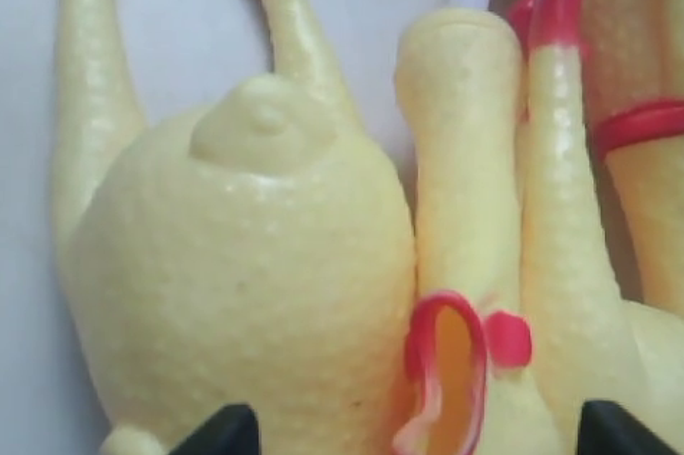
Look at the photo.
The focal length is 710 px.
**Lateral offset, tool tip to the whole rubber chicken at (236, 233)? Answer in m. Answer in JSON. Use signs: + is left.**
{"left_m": 0.033}

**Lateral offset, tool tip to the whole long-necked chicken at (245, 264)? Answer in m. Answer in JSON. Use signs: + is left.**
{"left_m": 0.032}

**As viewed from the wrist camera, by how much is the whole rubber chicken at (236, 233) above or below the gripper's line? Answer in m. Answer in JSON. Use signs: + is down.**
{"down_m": -0.031}

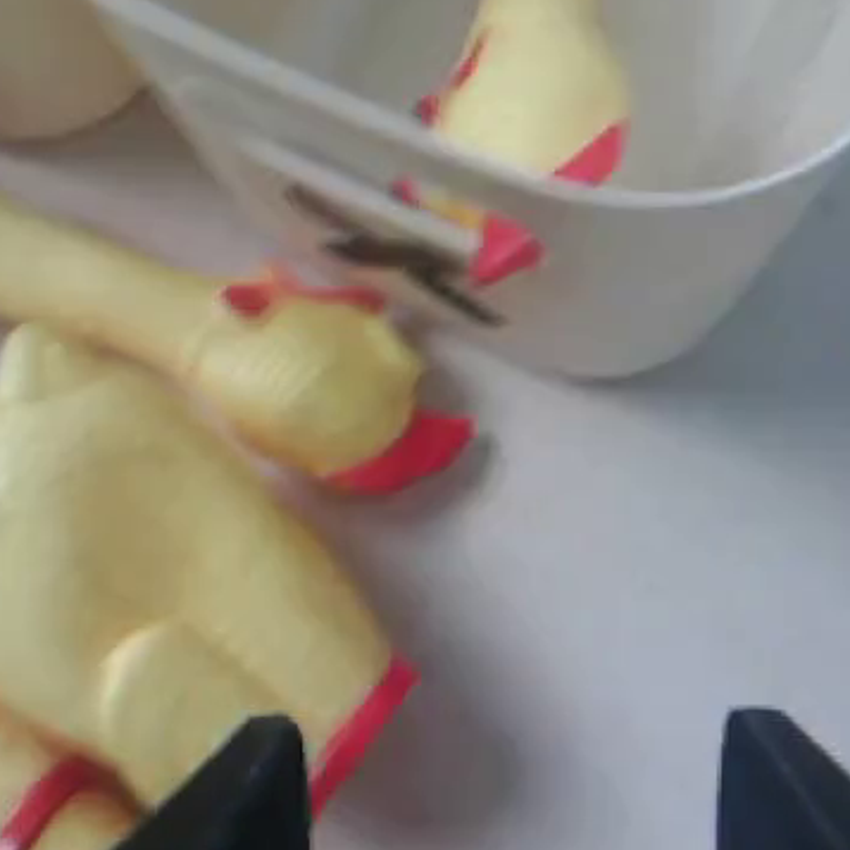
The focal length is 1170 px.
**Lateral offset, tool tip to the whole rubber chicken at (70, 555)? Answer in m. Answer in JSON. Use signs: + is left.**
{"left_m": 0.090}

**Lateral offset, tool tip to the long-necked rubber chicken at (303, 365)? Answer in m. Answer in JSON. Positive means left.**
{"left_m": 0.050}

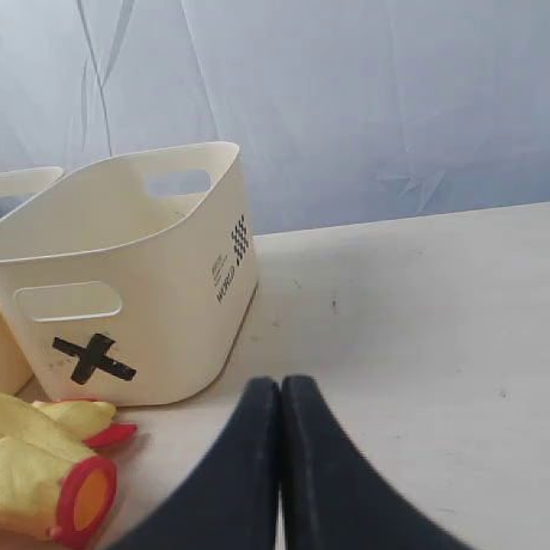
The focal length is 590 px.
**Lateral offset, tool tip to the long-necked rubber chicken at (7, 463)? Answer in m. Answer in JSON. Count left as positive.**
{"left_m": 0.148}

